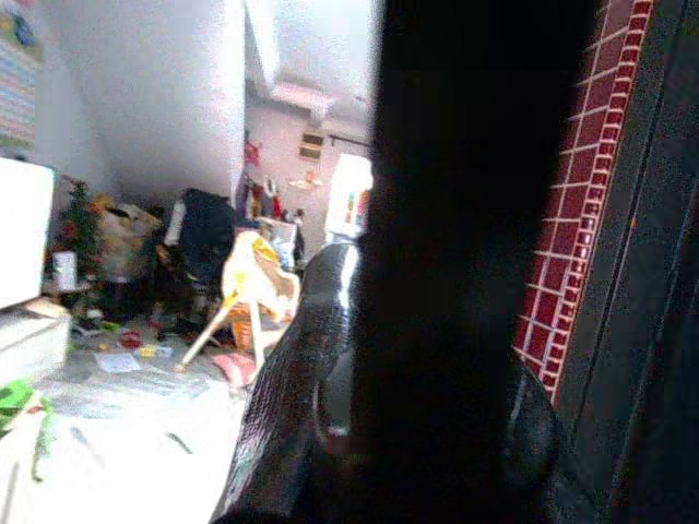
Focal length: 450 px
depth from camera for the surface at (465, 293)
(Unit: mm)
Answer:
Seen from the camera, the surface at (465, 293) lies at a depth of 58mm.
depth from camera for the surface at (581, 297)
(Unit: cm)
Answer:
Along the camera's viewing axis, the surface at (581, 297) is 59.2cm out.
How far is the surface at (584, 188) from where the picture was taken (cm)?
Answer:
The surface at (584, 188) sits 60.6cm from the camera.
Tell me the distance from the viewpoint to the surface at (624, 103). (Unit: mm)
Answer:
The surface at (624, 103) lies at roughly 581mm from the camera.
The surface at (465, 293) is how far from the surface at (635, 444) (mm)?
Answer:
In the real scene, the surface at (635, 444) and the surface at (465, 293) are separated by 674mm, point to point.
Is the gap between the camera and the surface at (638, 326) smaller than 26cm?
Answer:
No.
